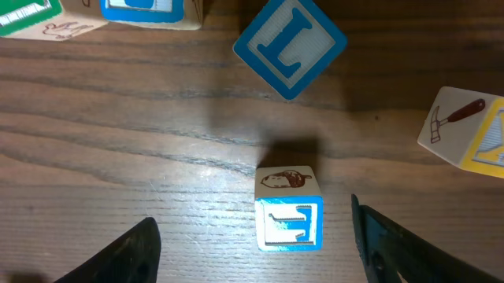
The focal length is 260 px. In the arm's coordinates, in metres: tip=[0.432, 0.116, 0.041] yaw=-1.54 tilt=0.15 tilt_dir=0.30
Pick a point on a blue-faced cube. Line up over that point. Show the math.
Blue-faced cube: at (289, 201)
Where the gripper would land: (251, 207)
Error right in the picture: about 0.017 m
Error up in the picture: about 0.003 m
Picture right, in the arm's axes = (cos(yaw), sin(yaw)) = (cos(-1.54), sin(-1.54)) = (0.031, -1.000)
Picture up, in the arm's axes = (-sin(yaw), cos(yaw)) = (1.000, 0.031)
Move = error right * picture right + error up * picture up = 0.017 * (0.031, -1.000) + 0.003 * (1.000, 0.031) = (0.004, -0.017) m
New position = tip + move = (0.432, 0.116) + (0.004, -0.017) = (0.436, 0.099) m
Distance to move = sqrt(0.004^2 + (-0.017)^2) = 0.017 m
Lined up to begin with (within 0.02 m)? 0.017 < 0.02, so yes
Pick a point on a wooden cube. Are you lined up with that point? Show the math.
Wooden cube: at (462, 130)
Where the gripper would land: (251, 207)
Error right in the picture: about 0.086 m
Error up in the picture: about 0.034 m
Picture right, in the arm's axes = (cos(yaw), sin(yaw)) = (cos(-1.54), sin(-1.54)) = (0.031, -1.000)
Picture up, in the arm's axes = (-sin(yaw), cos(yaw)) = (1.000, 0.031)
Move = error right * picture right + error up * picture up = 0.086 * (0.031, -1.000) + 0.034 * (1.000, 0.031) = (0.037, -0.085) m
New position = tip + move = (0.432, 0.116) + (0.037, -0.085) = (0.469, 0.031) m
Distance to move = sqrt(0.037^2 + (-0.085)^2) = 0.093 m
Lined up (within 0.02 m)? 0.093 >= 0.02, so no
